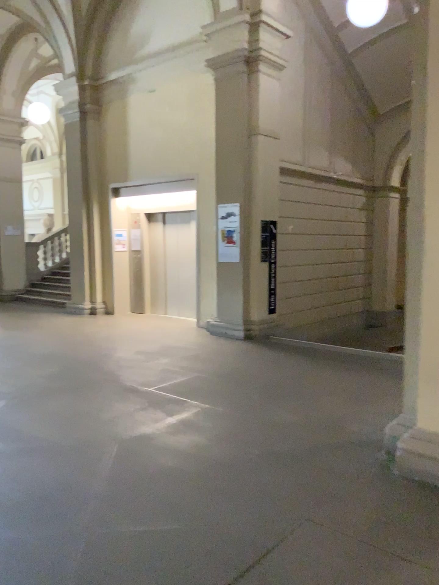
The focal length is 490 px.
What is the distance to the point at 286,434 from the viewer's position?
3.69 meters

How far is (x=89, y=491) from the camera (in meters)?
2.86

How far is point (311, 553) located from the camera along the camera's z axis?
2.29 m

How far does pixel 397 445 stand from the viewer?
3102mm

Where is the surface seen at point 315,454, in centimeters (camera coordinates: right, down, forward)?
(65, 112, 333)

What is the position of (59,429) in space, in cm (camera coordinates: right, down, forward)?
(-126, 109, 382)

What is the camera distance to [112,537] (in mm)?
2420

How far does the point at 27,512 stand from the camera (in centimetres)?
264

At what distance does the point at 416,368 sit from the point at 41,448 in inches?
104

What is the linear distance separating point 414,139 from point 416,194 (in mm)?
376

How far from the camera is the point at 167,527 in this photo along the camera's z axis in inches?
98.3

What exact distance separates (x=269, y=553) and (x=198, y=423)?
170 centimetres

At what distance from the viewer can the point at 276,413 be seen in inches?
163

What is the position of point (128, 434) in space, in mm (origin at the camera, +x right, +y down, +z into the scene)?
(-704, 1093, 3711)

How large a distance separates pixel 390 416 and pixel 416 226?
69.9 inches

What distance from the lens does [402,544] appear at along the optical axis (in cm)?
234

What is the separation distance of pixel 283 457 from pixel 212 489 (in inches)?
25.0
